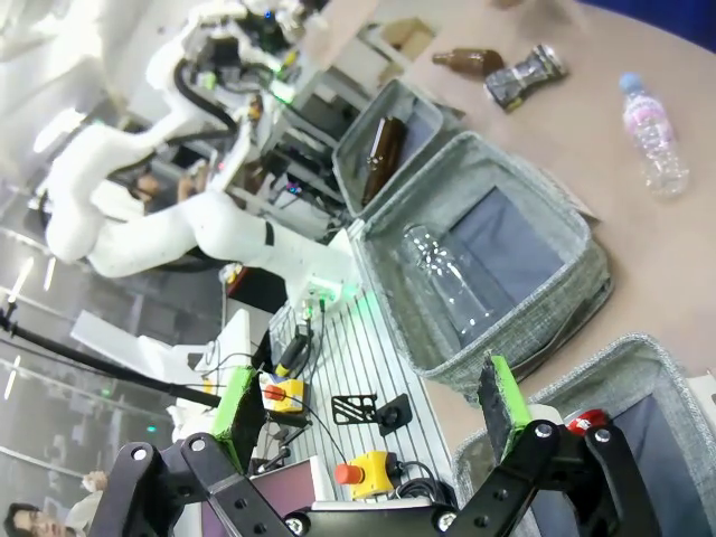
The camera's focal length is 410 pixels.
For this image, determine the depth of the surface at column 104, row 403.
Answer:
~277.9 cm
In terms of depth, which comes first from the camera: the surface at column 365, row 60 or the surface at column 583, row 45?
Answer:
the surface at column 583, row 45
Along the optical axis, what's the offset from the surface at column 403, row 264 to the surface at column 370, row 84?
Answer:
~238.3 cm
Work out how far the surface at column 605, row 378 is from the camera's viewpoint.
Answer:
~32.2 cm
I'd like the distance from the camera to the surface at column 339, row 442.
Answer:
~82.4 cm
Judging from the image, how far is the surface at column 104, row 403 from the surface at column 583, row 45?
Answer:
~361.3 cm
